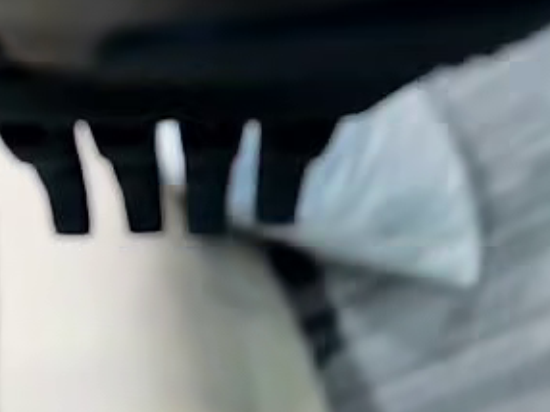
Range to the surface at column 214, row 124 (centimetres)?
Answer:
I'd say 9.5 cm.
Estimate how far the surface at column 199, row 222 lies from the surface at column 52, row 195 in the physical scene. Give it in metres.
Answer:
It's about 0.039 m.
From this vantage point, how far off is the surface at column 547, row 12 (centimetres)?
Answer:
About 6.0 cm.
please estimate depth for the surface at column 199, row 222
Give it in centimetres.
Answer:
Its depth is about 14.6 cm.
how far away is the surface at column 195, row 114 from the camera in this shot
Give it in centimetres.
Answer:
Approximately 8.2 cm.
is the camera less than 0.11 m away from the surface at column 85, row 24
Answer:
Yes
